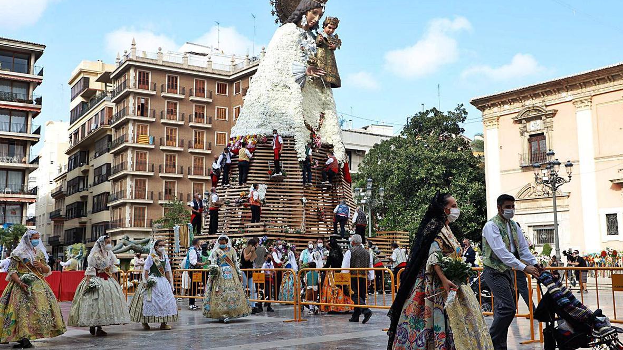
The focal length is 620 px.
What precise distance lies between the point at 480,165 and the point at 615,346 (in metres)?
39.4

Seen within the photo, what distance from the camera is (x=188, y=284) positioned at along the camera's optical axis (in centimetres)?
1740

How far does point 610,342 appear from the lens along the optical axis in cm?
616

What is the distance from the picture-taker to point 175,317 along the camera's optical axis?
1182 centimetres

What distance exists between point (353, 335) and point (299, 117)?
51.8 ft

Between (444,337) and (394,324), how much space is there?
1.88 ft

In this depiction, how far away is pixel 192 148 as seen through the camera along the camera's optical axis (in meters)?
55.7

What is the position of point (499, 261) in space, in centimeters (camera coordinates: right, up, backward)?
(224, -103, -733)

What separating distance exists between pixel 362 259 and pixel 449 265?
22.7 ft

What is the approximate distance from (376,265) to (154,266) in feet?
23.8

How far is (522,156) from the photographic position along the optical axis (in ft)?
127

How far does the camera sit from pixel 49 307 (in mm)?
9899

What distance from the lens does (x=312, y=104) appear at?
2634 centimetres

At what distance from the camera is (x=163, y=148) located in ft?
180

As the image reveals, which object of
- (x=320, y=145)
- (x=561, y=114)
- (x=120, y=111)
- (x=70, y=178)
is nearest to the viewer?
(x=320, y=145)

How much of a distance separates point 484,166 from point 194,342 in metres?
36.3

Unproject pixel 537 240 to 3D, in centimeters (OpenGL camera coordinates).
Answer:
(1351, -390, -3693)

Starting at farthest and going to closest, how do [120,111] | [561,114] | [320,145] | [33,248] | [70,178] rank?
[70,178] > [120,111] > [561,114] > [320,145] > [33,248]

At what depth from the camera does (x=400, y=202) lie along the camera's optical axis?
41.3 meters

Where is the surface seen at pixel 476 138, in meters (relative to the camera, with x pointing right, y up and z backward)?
(15.97, 3.50, -59.69)

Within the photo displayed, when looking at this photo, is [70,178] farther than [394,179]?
Yes

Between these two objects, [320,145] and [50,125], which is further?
[50,125]

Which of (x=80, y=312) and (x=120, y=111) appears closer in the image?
(x=80, y=312)
